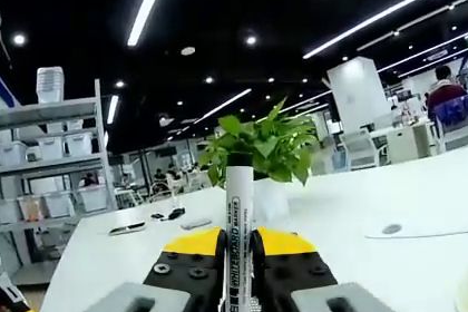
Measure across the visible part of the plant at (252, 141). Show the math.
Physical span ≈ 34.1 cm
Edge pixels: (207, 143), (316, 140)
Span in pixels = √((316 − 207)² + (143 − 140)²) = 109 px
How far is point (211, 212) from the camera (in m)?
0.934
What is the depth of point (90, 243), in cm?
67.9
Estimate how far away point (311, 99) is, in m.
5.339
